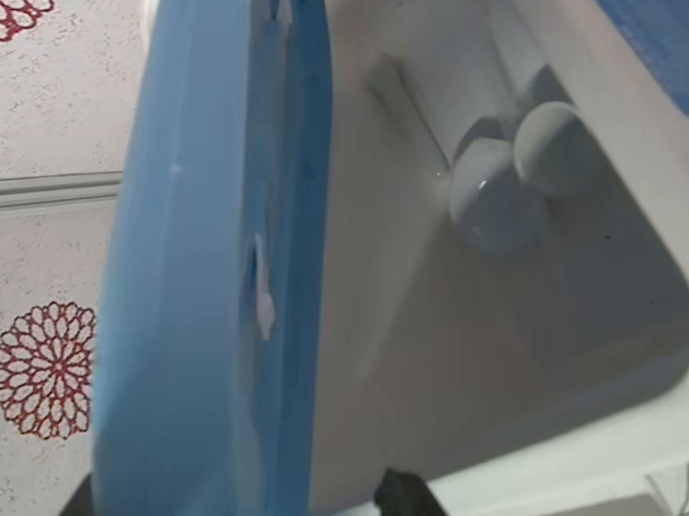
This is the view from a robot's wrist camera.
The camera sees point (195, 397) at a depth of 2.8 inches.
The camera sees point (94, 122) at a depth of 31.0 inches.
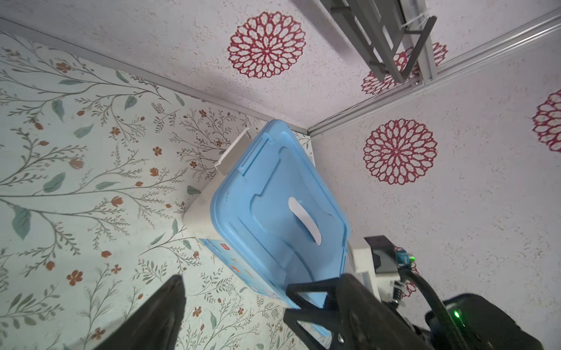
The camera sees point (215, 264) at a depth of 16.3 inches.
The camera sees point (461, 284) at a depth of 21.6 inches.
